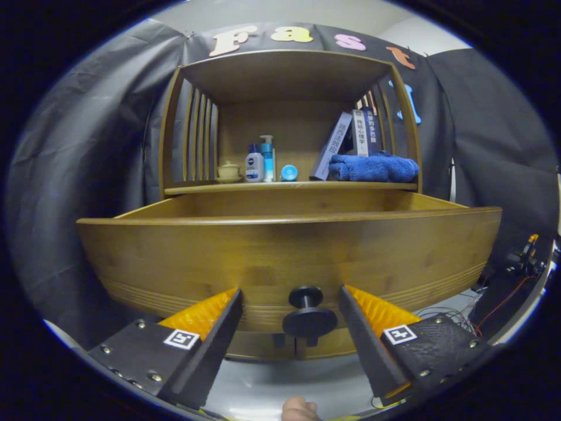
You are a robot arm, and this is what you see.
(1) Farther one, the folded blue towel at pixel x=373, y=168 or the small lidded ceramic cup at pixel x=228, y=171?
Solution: the small lidded ceramic cup
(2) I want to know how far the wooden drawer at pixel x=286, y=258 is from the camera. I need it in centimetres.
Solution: about 12.7 cm
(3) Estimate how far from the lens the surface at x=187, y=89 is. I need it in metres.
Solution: about 0.640 m
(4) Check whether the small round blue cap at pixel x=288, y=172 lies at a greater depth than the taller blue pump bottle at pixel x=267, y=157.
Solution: no
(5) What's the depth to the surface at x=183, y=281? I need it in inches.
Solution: about 5.3 in
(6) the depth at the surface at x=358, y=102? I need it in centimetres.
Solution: about 57.3 cm
